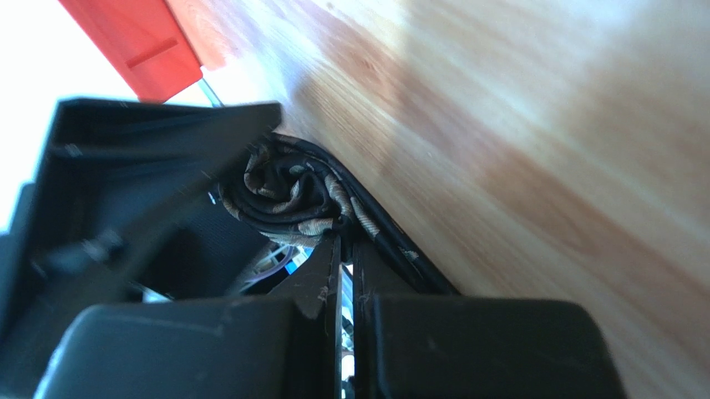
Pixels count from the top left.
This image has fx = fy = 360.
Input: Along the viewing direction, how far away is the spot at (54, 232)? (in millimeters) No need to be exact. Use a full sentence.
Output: Looking through the camera, the spot at (54, 232) is about 113 mm away.
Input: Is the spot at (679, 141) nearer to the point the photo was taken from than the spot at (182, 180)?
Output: Yes.
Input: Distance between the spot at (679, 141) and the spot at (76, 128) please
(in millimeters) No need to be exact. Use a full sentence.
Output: The spot at (679, 141) and the spot at (76, 128) sit about 169 mm from each other.
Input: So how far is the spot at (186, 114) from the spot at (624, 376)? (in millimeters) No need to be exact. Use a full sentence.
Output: The actual distance between the spot at (186, 114) and the spot at (624, 376) is close to 155 mm.
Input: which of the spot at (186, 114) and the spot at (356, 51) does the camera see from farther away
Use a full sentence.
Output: In this photo, of the spot at (186, 114) and the spot at (356, 51), the more distant one is the spot at (186, 114).
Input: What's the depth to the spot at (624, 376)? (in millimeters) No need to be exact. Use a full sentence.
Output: Looking through the camera, the spot at (624, 376) is about 60 mm away.
